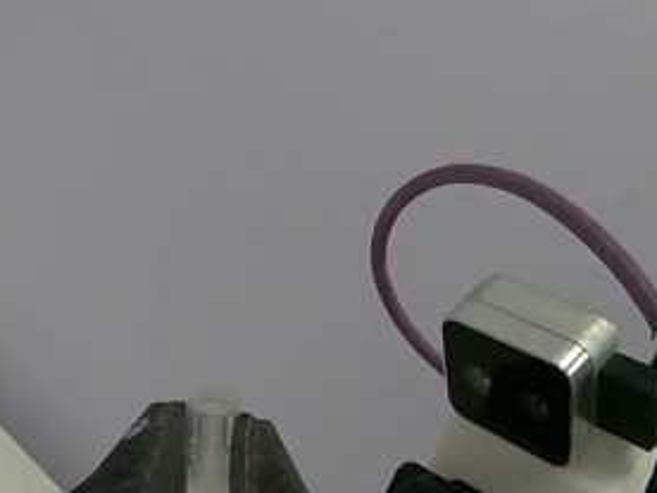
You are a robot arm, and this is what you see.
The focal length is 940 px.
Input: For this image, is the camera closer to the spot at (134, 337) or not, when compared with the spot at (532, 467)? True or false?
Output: false
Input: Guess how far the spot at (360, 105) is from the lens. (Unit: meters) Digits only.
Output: 0.807
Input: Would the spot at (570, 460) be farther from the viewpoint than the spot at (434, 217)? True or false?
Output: false
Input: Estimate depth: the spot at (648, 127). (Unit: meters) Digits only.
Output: 0.768
